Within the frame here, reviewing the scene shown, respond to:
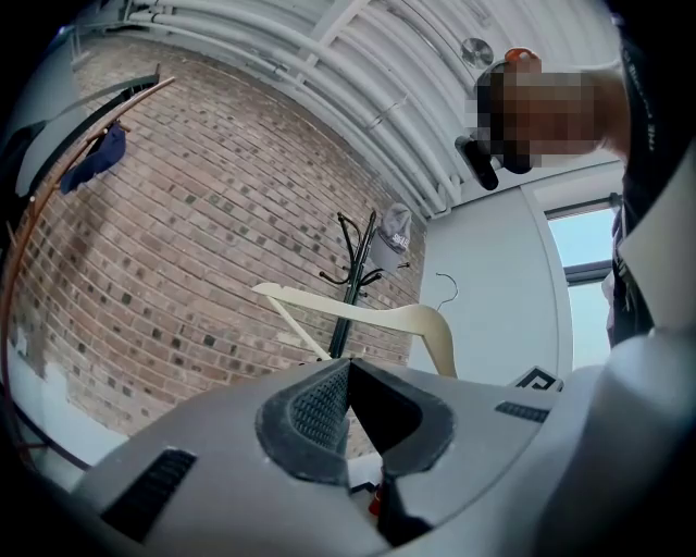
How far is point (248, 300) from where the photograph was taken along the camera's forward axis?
0.617 m

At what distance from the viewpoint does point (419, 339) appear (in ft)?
4.130

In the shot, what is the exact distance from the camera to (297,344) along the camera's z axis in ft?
2.369

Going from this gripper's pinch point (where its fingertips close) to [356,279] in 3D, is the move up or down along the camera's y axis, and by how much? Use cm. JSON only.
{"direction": "up", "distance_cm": 5.2}

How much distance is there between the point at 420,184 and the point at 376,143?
49.7 cm

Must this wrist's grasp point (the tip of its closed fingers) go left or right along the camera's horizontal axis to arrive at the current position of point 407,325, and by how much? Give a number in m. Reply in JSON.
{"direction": "right", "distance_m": 0.069}

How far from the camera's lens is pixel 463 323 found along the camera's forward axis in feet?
3.504

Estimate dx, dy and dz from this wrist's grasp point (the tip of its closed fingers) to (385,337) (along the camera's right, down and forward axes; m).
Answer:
(0.244, 0.359, 0.983)

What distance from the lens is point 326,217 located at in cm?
90.6

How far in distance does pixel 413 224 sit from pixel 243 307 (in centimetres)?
156.8

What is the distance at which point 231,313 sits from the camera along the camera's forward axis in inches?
22.32

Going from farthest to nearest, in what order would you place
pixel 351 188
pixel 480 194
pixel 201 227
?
pixel 480 194, pixel 351 188, pixel 201 227

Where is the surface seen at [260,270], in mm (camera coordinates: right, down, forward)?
(-386, -37, 661)

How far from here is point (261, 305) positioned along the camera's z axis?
64.9cm

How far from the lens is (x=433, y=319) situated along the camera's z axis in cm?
20.8

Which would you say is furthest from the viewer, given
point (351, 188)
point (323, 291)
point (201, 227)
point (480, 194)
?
point (480, 194)

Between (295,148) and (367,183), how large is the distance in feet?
1.920

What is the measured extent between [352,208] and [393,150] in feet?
1.947

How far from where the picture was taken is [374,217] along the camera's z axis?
2.449ft

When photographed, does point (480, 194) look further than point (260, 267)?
Yes

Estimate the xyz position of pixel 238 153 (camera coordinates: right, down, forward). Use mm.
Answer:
(-555, -628, 612)

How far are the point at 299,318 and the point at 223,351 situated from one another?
359 millimetres

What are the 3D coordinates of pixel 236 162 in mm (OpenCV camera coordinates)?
(-551, -569, 608)

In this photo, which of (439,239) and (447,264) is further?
(439,239)

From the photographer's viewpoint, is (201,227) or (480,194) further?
(480,194)

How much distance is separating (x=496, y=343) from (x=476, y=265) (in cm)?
62.8

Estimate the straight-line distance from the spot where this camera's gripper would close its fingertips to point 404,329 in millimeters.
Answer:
117
